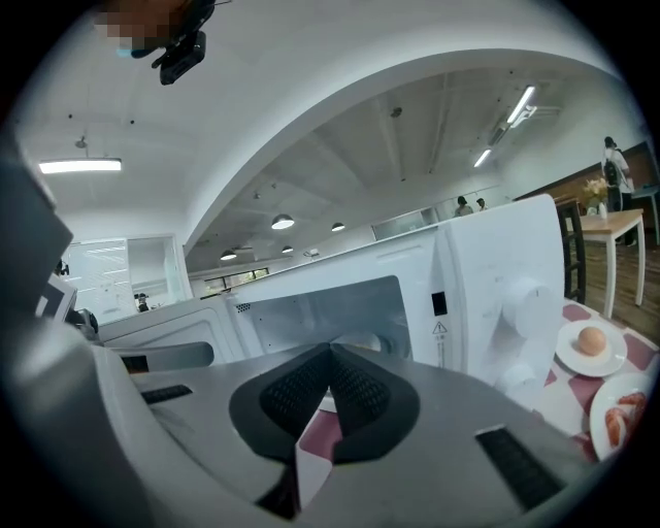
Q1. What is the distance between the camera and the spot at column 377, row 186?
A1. 3935 millimetres

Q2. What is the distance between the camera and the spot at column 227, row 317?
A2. 244 millimetres

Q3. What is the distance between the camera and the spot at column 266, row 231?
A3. 4228 millimetres

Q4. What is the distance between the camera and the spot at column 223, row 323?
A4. 234 millimetres

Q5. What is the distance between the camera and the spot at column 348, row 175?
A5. 3187 millimetres

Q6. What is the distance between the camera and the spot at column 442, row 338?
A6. 118 millimetres

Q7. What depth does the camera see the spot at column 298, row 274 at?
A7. 177 millimetres

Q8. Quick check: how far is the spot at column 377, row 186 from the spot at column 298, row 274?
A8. 4533 millimetres

